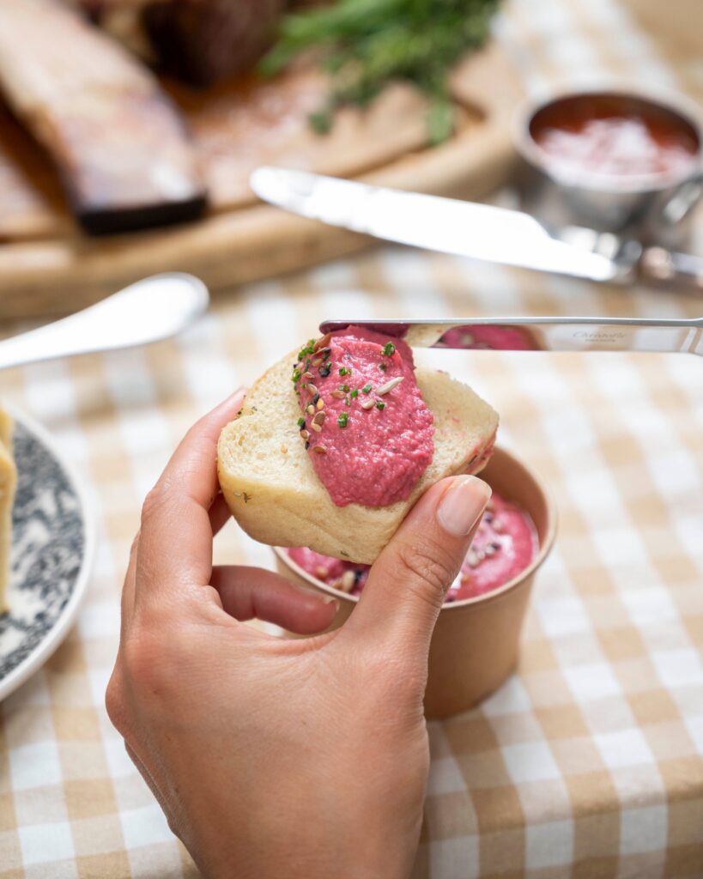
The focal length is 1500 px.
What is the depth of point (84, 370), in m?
0.62
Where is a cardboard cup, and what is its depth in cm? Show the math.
Location: (479, 619)
Edges: (427, 714), (542, 481)
Span in pixels = √((542 - 427)² + (714 - 481)²) = 260 px
True span ≈ 8.1 cm
Distance from the camera = focal length · true span / span in pixels = 1500 · 8.1 / 260 = 46.7 cm
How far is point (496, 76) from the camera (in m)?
0.74
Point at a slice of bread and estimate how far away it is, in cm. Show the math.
Location: (299, 490)
Edges: (222, 487), (493, 435)
Span in pixels = √((493 - 222)² + (487 - 435)²) = 276 px
True span ≈ 7.7 cm
Distance from the camera = focal length · true span / span in pixels = 1500 · 7.7 / 276 = 41.8 cm
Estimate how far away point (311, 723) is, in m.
0.38
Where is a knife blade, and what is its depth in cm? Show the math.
Location: (429, 221)
Edges: (250, 179), (619, 269)
Span in pixels = √((619 - 250)² + (269 - 179)²) = 380 px
True span ≈ 14.9 cm
Distance from the camera = focal length · true span / span in pixels = 1500 · 14.9 / 380 = 58.8 cm
